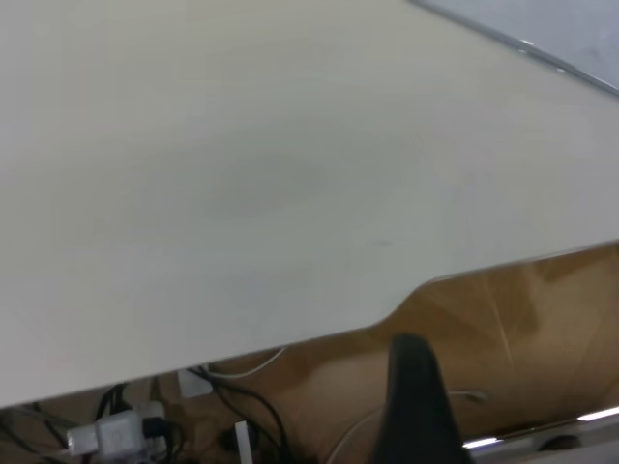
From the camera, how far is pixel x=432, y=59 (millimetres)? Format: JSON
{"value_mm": 491}

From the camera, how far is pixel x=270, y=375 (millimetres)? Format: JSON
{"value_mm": 1218}

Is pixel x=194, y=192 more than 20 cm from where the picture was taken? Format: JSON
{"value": true}

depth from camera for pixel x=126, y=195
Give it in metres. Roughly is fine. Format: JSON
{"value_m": 0.46}

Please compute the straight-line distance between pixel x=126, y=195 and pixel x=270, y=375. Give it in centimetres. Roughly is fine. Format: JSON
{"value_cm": 82}

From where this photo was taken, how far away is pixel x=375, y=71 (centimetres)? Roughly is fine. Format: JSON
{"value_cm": 49}

